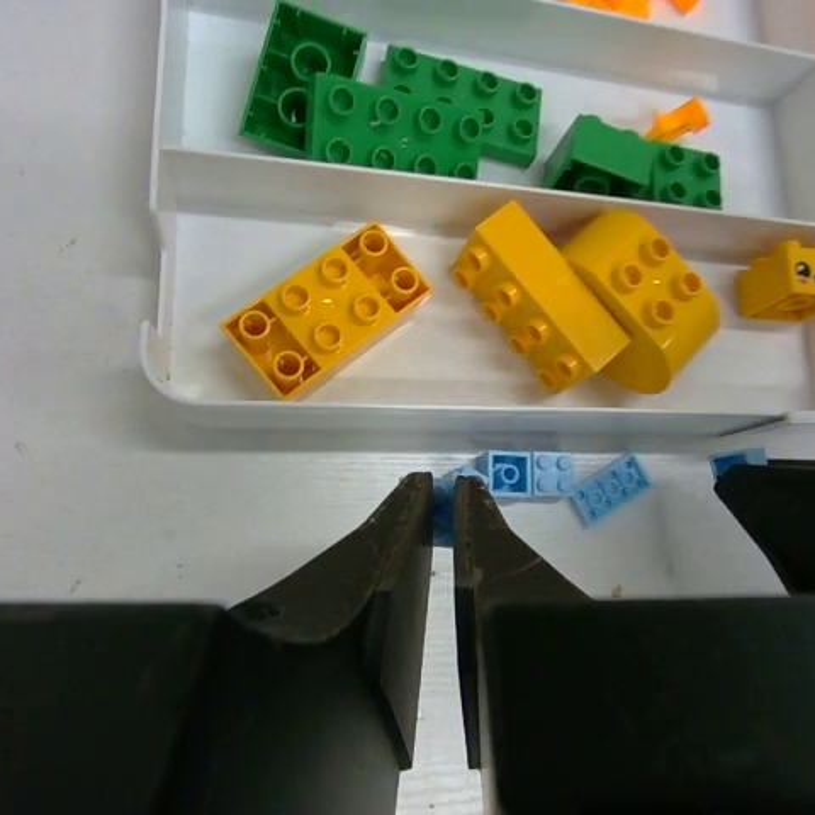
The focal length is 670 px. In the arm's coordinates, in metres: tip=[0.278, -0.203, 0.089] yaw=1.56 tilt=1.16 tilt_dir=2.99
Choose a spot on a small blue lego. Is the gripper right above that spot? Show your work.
Small blue lego: at (506, 467)
Where the gripper would land: (392, 522)
Error right in the image ≈ 0.039 m
Error up in the image ≈ 0.019 m
Image right, in the arm's axes = (cos(yaw), sin(yaw)) = (cos(1.56), sin(1.56)) = (0.011, 1.000)
Image up, in the arm's axes = (-sin(yaw), cos(yaw)) = (-1.000, 0.011)
Move = error right * image right + error up * image up = 0.039 * (0.011, 1.000) + 0.019 * (-1.000, 0.011) = (-0.019, 0.039) m
Goal = tip + move = (0.278, -0.203) + (-0.019, 0.039) = (0.259, -0.164) m
Length of the move = sqrt((-0.019)^2 + 0.039^2) = 0.043 m
Lined up (within 0.02 m)? 0.043 >= 0.02, so no
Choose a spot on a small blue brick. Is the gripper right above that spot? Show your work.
Small blue brick: at (620, 483)
Where the gripper would land: (392, 522)
Error right in the image ≈ 0.087 m
Error up in the image ≈ 0.017 m
Image right, in the arm's axes = (cos(yaw), sin(yaw)) = (cos(1.56), sin(1.56)) = (0.011, 1.000)
Image up, in the arm's axes = (-sin(yaw), cos(yaw)) = (-1.000, 0.011)
Move = error right * image right + error up * image up = 0.087 * (0.011, 1.000) + 0.017 * (-1.000, 0.011) = (-0.016, 0.087) m
Goal = tip + move = (0.278, -0.203) + (-0.016, 0.087) = (0.262, -0.116) m
Length of the move = sqrt((-0.016)^2 + 0.087^2) = 0.088 m
Lined up (within 0.02 m)? 0.088 >= 0.02, so no
